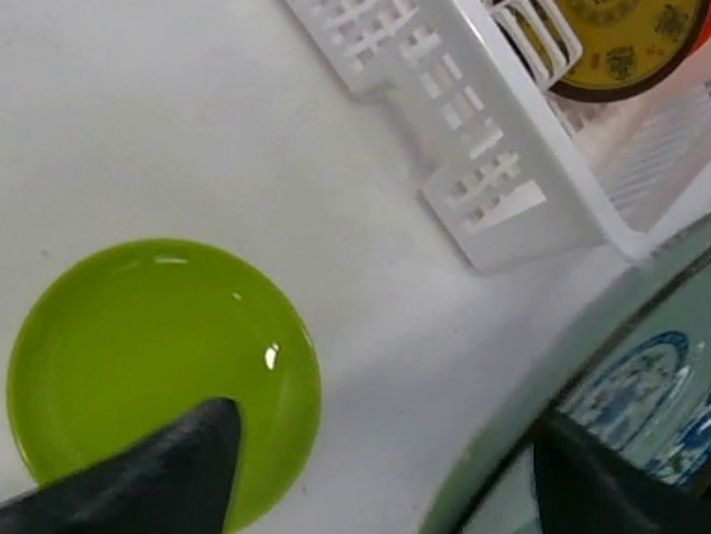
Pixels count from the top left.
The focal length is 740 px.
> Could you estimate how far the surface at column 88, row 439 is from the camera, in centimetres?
Its depth is about 34.6 cm.
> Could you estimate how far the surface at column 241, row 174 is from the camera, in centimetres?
Its depth is about 43.1 cm.
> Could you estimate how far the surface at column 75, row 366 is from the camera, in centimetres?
Its depth is about 35.2 cm.
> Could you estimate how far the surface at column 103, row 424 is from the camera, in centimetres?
Its depth is about 35.1 cm.
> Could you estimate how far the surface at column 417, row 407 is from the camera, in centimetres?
Its depth is about 44.3 cm.
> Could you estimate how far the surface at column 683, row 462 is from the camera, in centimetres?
Its depth is about 21.6 cm.
